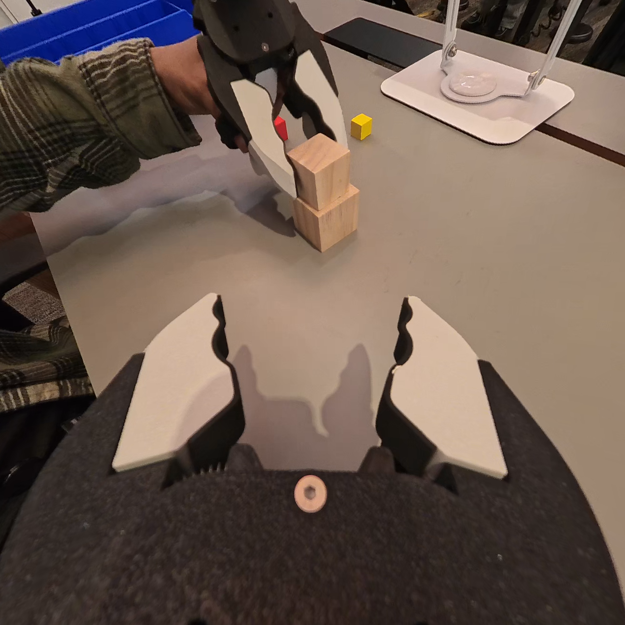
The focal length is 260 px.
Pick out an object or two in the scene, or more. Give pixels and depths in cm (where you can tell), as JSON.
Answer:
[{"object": "smaller cube", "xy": [321, 172], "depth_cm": 21.2}, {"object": "small yellow cube", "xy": [361, 126], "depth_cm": 34.6}, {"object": "blue bin", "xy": [84, 30], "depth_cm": 44.2}, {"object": "small red cube", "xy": [281, 128]}, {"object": "larger cube", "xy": [326, 219], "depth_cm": 25.0}]

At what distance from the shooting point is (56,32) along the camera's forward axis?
1.424 feet

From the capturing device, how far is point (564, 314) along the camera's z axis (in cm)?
22.8

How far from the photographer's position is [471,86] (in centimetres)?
37.1

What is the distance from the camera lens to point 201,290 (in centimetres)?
27.9

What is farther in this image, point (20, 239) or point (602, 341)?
point (20, 239)

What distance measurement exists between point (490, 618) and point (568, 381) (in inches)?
9.57

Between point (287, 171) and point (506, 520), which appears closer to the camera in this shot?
point (506, 520)

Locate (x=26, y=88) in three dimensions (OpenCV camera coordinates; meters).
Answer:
(-0.238, -0.186, 0.218)

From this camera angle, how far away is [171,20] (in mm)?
360

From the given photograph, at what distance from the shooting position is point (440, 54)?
0.432 m

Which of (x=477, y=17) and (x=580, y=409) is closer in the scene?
(x=580, y=409)

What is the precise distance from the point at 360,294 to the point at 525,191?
22.7 cm

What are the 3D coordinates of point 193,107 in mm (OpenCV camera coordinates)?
(-113, -195, 250)

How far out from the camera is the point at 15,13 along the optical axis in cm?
275.4

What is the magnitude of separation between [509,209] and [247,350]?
31.4 cm

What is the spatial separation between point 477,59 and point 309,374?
0.553m

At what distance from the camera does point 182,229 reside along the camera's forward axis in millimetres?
322
